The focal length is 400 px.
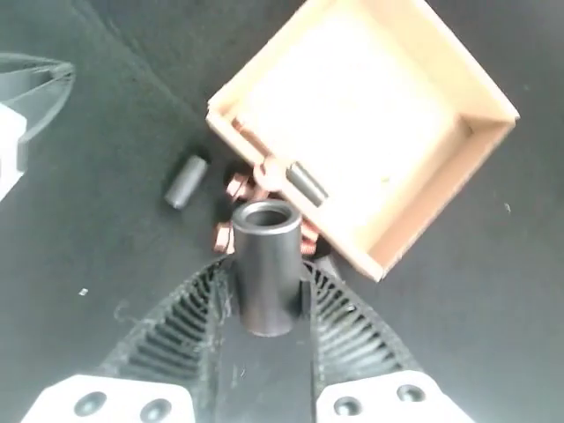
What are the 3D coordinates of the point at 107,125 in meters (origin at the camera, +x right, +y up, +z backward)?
(-0.123, 0.058, -0.268)

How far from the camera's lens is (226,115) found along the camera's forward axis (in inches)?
10.77

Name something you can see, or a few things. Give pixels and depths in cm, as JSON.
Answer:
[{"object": "open cardboard box", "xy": [441, 79], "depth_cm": 30.1}, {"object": "dark sleeve", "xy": [268, 243], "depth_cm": 11.1}]

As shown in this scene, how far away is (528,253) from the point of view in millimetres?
331

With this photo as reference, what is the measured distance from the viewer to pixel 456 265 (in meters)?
0.320

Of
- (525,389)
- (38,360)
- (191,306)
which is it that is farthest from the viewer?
(525,389)

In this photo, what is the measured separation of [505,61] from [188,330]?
33.4cm

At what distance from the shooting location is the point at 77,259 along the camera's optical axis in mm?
268

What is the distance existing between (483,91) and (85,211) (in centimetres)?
29.4

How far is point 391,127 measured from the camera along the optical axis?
0.992ft

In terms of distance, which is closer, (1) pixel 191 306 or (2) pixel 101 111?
(1) pixel 191 306

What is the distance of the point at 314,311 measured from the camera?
106 millimetres

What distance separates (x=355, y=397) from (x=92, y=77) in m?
0.268

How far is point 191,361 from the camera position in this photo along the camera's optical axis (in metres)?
0.088

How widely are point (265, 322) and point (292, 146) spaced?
18.6 centimetres

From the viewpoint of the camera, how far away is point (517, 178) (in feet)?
1.073

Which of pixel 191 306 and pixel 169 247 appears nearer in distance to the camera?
pixel 191 306

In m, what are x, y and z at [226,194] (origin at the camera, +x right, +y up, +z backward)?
(-0.047, 0.013, -0.284)
